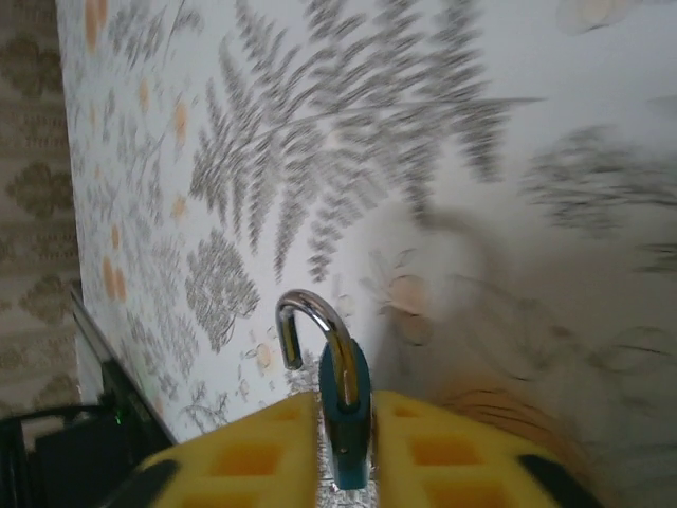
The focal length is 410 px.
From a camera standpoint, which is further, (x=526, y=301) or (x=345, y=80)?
(x=345, y=80)

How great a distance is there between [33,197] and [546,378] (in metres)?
0.60

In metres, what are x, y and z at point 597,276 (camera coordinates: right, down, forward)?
(0.043, 0.004, 0.069)

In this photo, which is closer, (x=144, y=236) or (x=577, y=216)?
(x=577, y=216)

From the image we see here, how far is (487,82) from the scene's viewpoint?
0.08m

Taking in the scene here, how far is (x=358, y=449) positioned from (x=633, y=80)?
8.7cm

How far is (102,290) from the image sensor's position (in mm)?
386

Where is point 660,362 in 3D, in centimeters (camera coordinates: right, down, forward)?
(5.0, 1.7, 6.4)

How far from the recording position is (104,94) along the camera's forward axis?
0.996 feet

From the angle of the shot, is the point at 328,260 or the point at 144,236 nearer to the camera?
the point at 328,260

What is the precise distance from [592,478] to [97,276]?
1.404 feet

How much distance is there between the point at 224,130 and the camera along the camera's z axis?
16.5 cm

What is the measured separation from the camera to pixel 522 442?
67mm

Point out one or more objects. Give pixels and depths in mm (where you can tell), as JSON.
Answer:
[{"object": "silver shackle", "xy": [314, 315]}, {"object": "padlock", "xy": [346, 407], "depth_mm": 88}]

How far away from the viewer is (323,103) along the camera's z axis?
0.12 metres

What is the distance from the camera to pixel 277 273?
0.15 m

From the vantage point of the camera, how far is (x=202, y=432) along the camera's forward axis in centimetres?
22.2

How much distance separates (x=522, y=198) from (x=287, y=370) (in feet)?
0.34
